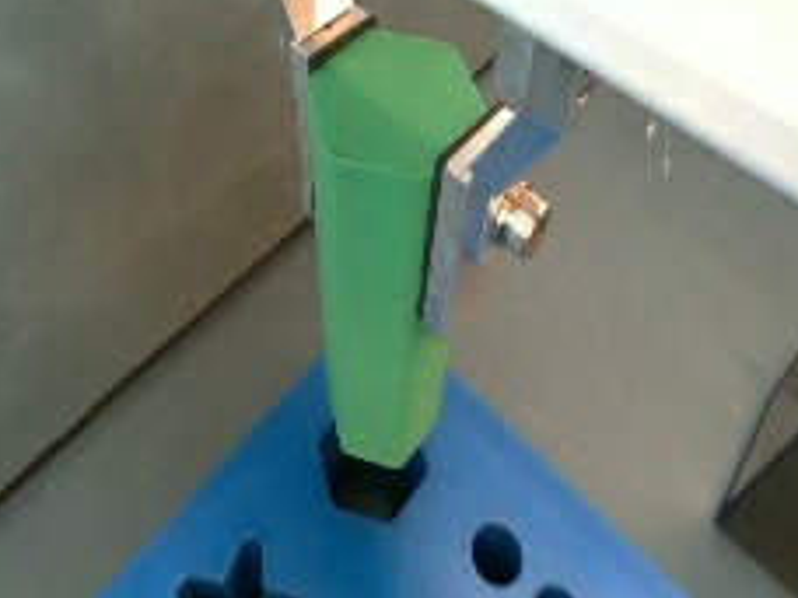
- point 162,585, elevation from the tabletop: 49 mm
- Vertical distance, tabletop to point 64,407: 16 mm
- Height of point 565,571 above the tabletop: 49 mm
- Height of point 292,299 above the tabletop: 0 mm
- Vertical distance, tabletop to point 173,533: 49 mm
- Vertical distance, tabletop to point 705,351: 0 mm
